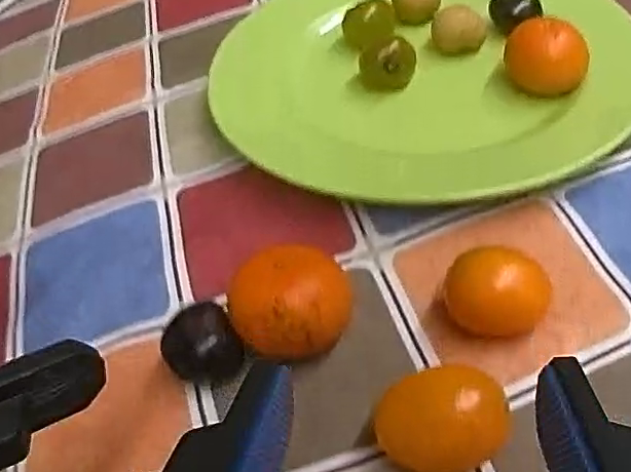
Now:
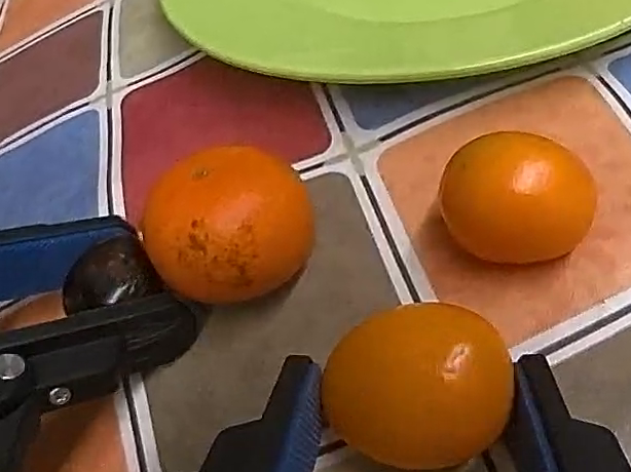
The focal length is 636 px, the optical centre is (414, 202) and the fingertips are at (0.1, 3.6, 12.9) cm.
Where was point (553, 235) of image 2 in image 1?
[522, 317]
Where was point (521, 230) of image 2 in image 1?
[501, 312]
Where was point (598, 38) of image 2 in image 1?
[558, 176]
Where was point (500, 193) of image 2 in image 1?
[486, 286]
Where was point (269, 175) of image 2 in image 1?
[325, 266]
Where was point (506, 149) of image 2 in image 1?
[489, 256]
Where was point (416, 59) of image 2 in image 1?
[421, 185]
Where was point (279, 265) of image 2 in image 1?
[330, 332]
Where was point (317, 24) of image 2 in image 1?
[341, 149]
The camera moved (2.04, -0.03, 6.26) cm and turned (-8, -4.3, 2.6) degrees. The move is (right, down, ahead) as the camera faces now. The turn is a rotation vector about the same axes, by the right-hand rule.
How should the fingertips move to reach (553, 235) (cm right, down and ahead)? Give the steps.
Same point in image 1: (522, 317)
Lens distortion: too large to triangulate
Depth by eye ≈ 13.5 cm
Right of the camera = (x - centre x) · depth / focal length = (553 - 414) · 13.5 / 636 = 3.0 cm
Down from the camera = (y - centre y) · depth / focal length = (235 - 202) · 13.5 / 636 = 0.7 cm
From the fingertips = (right, down, depth) - fingertips = (3.0, 0.7, 13.5) - (0.1, 3.6, 12.9) = (2.9, -2.9, 0.6) cm
Between the fingers? no
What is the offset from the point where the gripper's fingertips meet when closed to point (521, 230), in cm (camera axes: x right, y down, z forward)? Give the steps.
Same point in image 1: (501, 312)
Lens distortion: small
Without the rotation = (501, 312) rotated by (8, 4.3, -2.6) degrees = (552, 218)
Disparity in x = 552 - 521 = 31 px
Pixels from centre = 552 - 414 = 138 px
Depth = (focal length · move right - pixels from centre · move ahead) / disparity = (636 · 2.04 - 138 · 6.26) / 31 = (1297.44 - 863.88) / 31 = 433.56 / 31 = 14.0 cm
Right of the camera = (x - centre x) · depth / focal length = (521 - 414) · 14.0 / 636 = 2.4 cm
Down from the camera = (y - centre y) · depth / focal length = (230 - 202) · 14.0 / 636 = 0.6 cm
From the fingertips = (right, down, depth) - fingertips = (2.4, 0.6, 14.0) - (0.1, 3.6, 12.9) = (2.3, -3.0, 1.1) cm
Between the fingers? no
